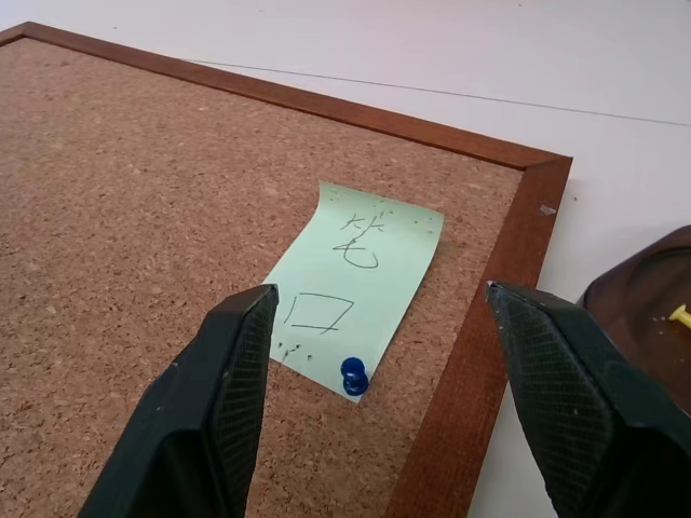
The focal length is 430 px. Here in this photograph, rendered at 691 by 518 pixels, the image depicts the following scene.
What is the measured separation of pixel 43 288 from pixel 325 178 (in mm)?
122

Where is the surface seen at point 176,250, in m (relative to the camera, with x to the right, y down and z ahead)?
(-0.065, -0.003, 0.168)

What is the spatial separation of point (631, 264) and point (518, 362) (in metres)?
0.09

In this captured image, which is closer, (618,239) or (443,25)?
(618,239)

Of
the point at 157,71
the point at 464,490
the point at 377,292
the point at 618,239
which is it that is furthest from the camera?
the point at 157,71

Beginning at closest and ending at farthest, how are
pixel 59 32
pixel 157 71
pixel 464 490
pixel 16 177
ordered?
pixel 464 490
pixel 16 177
pixel 157 71
pixel 59 32

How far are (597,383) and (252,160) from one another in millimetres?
179

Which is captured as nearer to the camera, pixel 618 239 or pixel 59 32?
pixel 618 239

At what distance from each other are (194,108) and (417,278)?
169mm

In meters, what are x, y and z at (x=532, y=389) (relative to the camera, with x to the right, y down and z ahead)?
(0.038, 0.026, 0.083)

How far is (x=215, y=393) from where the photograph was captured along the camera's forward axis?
0.06m

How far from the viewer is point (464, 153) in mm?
206

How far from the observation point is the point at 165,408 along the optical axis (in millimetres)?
62

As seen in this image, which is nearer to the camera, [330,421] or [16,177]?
[330,421]

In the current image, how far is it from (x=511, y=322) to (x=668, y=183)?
16.5 centimetres

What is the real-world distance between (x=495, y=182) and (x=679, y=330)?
9.0cm

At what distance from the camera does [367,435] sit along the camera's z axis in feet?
0.39

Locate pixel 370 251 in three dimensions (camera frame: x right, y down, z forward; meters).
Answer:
(0.012, -0.003, 0.165)

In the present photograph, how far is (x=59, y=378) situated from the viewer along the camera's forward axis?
0.436 ft

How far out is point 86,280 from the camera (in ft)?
0.52

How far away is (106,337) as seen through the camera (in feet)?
0.47

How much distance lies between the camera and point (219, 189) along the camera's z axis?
193 mm

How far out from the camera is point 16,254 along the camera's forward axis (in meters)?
0.17
